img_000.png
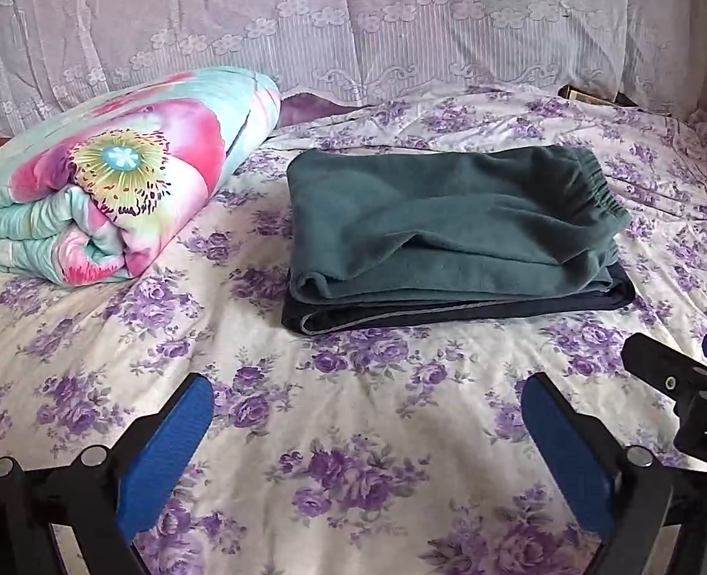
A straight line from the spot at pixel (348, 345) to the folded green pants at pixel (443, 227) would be ten centimetres long.
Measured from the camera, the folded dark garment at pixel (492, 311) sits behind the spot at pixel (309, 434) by seven centimetres.
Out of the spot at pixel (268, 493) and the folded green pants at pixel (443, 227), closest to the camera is the spot at pixel (268, 493).
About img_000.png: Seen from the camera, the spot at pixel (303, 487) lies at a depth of fifteen centimetres.
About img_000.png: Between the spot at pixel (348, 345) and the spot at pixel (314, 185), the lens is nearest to the spot at pixel (348, 345).
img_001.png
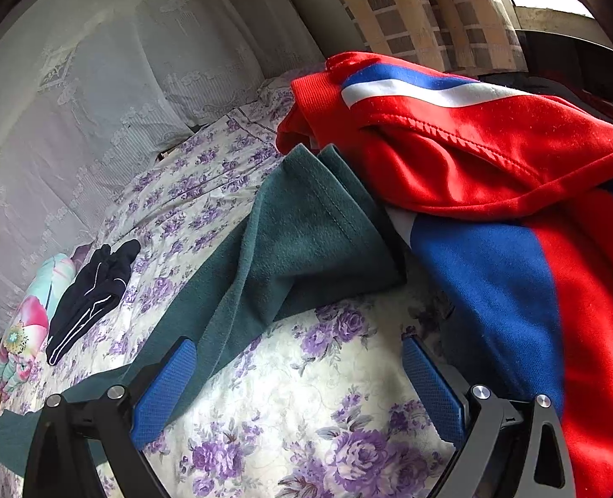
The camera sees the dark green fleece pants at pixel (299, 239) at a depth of fourteen centimetres.
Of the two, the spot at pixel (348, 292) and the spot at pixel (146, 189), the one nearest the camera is the spot at pixel (348, 292).
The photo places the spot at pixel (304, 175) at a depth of thirteen centimetres.
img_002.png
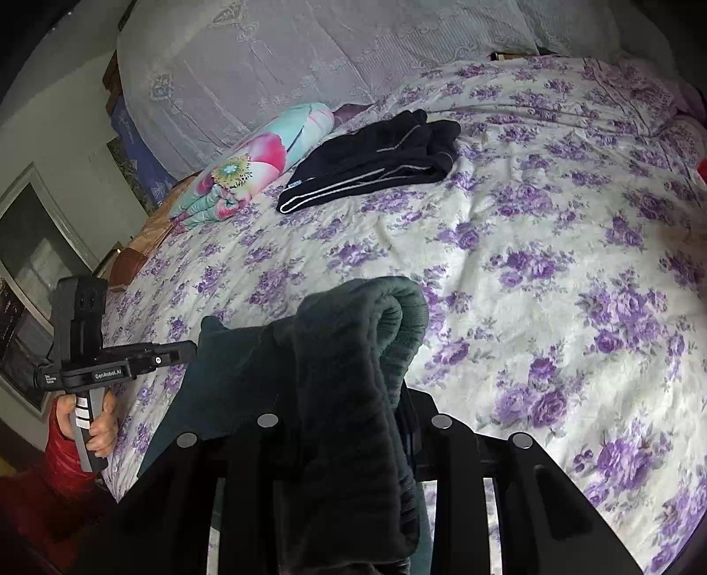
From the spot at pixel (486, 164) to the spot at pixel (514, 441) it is thirty-three centimetres.
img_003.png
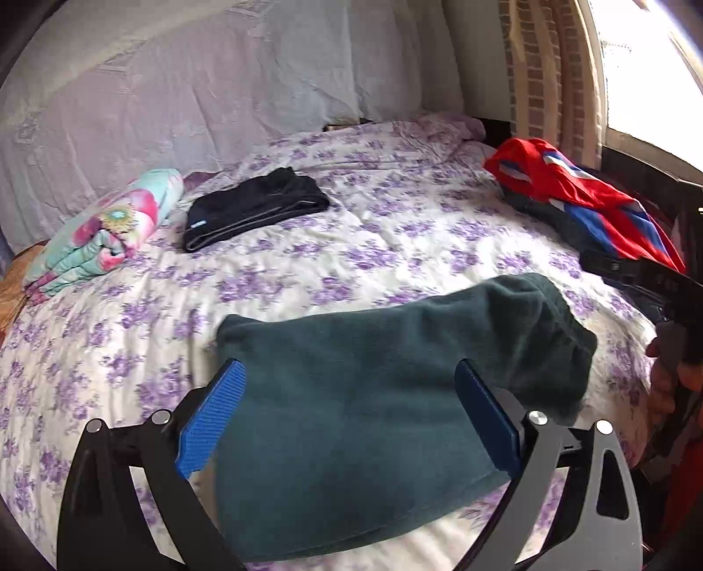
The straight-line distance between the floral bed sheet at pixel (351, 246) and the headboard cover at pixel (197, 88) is seventy-four centimetres.
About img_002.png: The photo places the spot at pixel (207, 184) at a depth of forty-nine centimetres.
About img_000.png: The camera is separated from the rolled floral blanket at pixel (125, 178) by twenty-three centimetres.
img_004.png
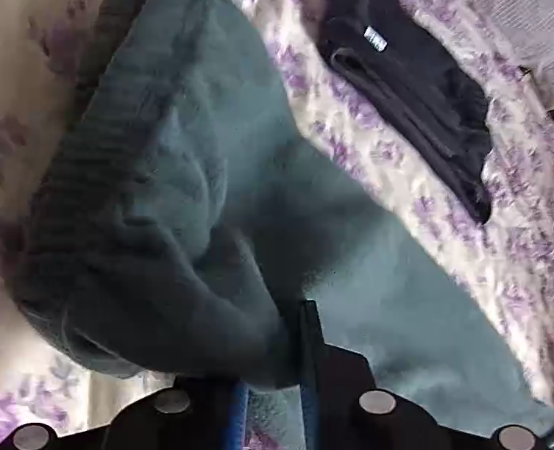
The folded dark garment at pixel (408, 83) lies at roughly thirty-seven centimetres from the camera.
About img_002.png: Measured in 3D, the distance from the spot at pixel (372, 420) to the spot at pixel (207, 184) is sixty-one centimetres.
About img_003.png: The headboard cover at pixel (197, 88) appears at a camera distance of fifty-four centimetres.
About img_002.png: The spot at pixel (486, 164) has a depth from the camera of twenty-nine centimetres.
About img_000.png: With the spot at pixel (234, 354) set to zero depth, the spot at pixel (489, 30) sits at twenty-three centimetres.
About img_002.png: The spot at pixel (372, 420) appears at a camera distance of seven centimetres.
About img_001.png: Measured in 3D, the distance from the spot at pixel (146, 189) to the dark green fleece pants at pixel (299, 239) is fifty-seven centimetres.
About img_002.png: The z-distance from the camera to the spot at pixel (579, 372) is eleven centimetres.
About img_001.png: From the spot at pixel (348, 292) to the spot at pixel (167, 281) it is twenty-four centimetres.
